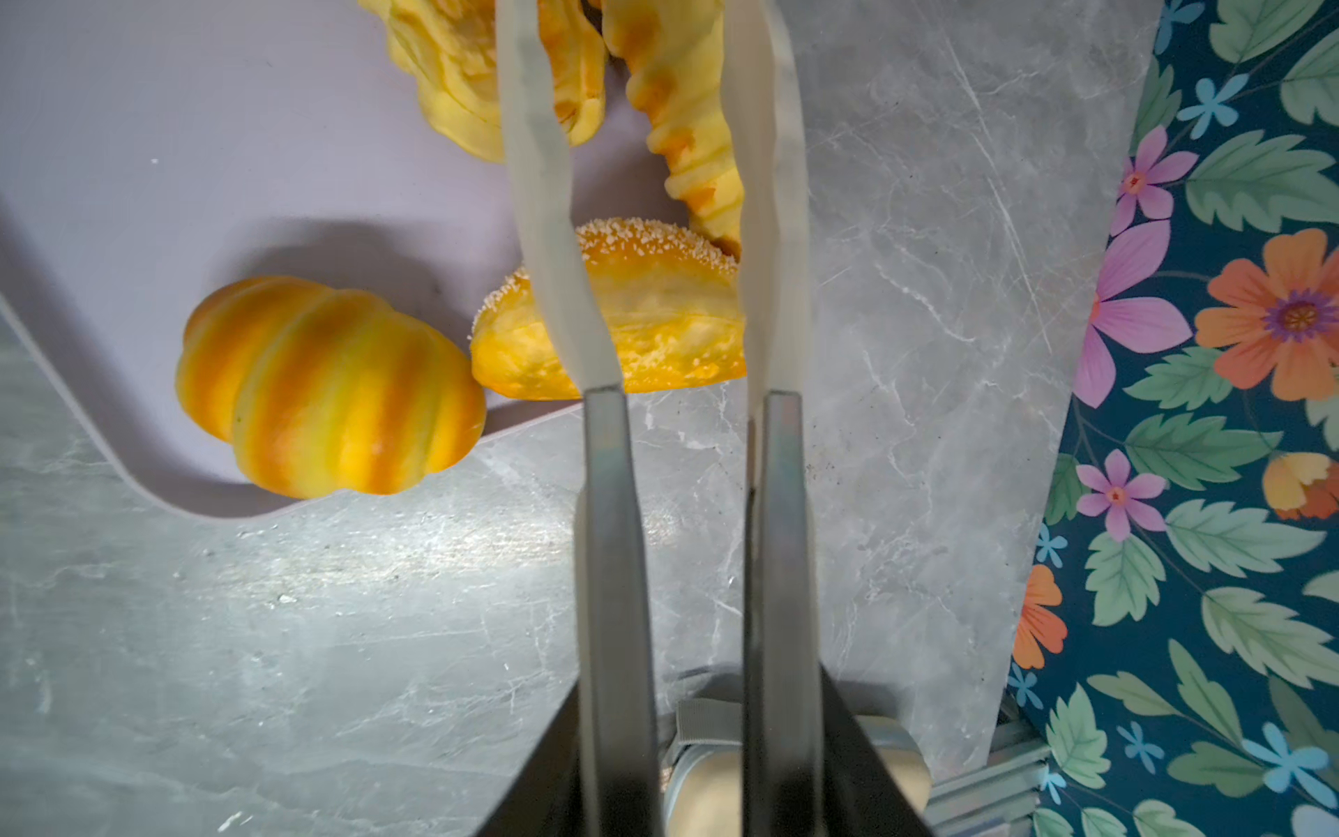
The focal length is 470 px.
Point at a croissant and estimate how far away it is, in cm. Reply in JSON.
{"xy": [341, 396], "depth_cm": 14.3}
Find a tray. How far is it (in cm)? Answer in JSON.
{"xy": [220, 144], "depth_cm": 15.9}
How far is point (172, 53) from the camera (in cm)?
15.0
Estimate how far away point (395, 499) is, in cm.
20.7
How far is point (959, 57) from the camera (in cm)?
23.4
